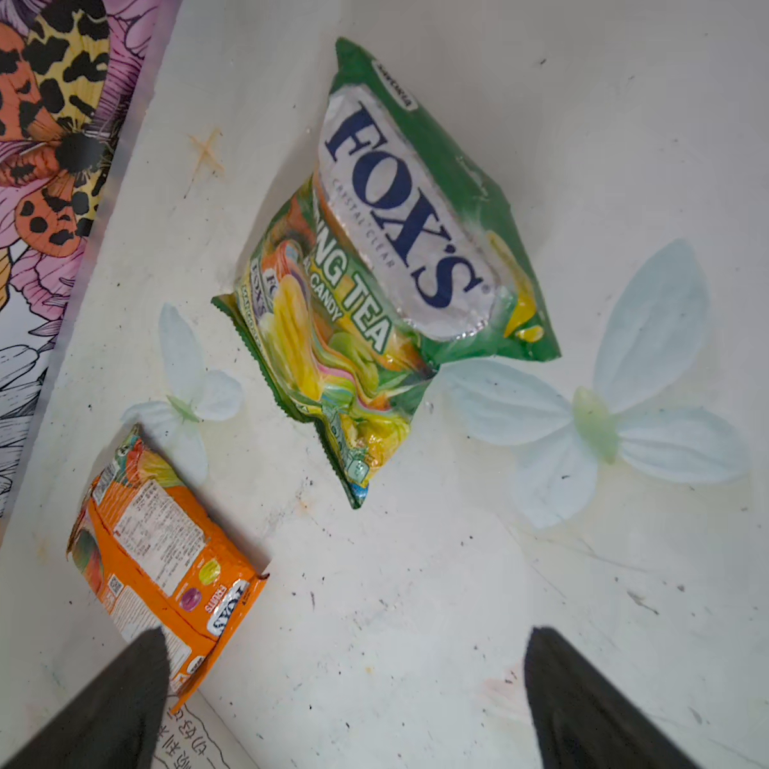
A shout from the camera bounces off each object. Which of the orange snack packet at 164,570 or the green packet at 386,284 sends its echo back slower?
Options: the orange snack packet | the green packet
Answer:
the orange snack packet
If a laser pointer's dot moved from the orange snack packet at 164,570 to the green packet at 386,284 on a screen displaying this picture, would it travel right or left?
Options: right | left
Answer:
right
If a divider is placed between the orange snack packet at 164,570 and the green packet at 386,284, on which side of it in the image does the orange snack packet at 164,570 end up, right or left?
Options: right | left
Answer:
left
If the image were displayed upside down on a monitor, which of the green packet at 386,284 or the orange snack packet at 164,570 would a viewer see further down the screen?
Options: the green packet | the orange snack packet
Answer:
the green packet
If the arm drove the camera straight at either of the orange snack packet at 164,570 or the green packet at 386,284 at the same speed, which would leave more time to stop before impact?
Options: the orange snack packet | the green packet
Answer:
the orange snack packet
